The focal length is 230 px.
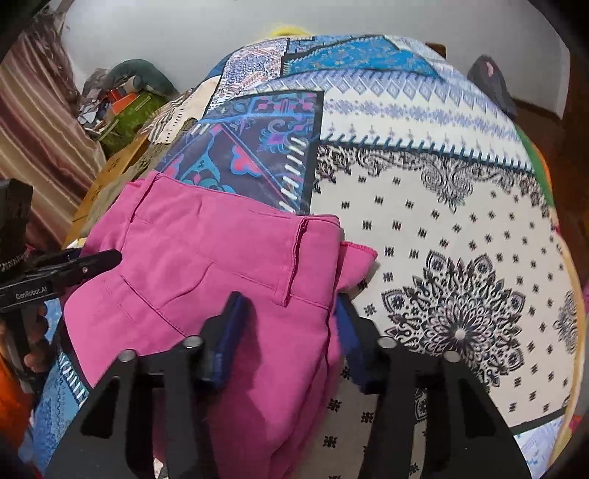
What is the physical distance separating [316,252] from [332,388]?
2.89 inches

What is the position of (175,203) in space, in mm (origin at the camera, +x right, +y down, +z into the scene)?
(-91, -33, 166)

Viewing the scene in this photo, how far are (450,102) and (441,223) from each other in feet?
0.486

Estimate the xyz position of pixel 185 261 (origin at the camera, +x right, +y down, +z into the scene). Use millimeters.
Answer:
(-66, 11, 137)

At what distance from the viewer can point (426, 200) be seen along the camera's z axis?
0.138 meters

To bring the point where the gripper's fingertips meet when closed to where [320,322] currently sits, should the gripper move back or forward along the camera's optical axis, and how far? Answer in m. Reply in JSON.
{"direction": "back", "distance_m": 0.021}

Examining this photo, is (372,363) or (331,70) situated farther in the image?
(331,70)

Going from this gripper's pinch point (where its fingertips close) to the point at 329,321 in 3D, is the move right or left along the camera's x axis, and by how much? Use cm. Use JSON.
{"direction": "right", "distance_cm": 2.1}

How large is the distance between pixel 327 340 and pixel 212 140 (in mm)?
202

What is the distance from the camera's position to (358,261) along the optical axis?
126 millimetres

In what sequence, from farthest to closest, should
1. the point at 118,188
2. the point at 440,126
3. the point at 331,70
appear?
the point at 118,188
the point at 331,70
the point at 440,126

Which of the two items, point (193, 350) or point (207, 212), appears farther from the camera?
point (207, 212)

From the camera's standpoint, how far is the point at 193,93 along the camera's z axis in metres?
0.487

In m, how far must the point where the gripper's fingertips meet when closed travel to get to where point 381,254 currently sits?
0.063

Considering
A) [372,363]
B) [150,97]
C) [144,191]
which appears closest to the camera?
[372,363]

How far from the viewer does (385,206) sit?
5.70 inches

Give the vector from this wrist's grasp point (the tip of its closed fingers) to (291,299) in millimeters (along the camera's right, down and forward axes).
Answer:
(1, -9, -14)

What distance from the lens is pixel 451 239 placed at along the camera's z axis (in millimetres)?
121

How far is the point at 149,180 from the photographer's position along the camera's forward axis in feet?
0.610

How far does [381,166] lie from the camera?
0.519ft

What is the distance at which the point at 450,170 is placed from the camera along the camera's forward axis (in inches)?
5.48

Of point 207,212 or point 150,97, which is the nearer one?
point 207,212

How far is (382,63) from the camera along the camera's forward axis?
202 mm

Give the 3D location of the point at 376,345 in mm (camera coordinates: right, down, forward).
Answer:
(33, 37, 74)

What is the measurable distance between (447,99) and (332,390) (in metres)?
0.270

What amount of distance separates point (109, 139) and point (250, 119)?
1681 millimetres

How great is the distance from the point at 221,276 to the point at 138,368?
75mm
